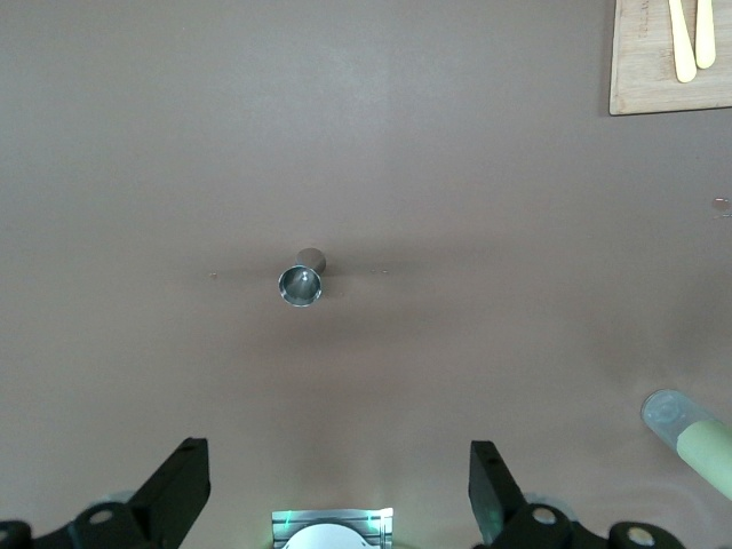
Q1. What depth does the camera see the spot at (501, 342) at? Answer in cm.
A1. 64.8 centimetres

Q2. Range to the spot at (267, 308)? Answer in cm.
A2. 62.2 centimetres

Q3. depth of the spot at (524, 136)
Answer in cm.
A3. 56.6 centimetres

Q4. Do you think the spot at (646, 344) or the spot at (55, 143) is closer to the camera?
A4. The spot at (55, 143)

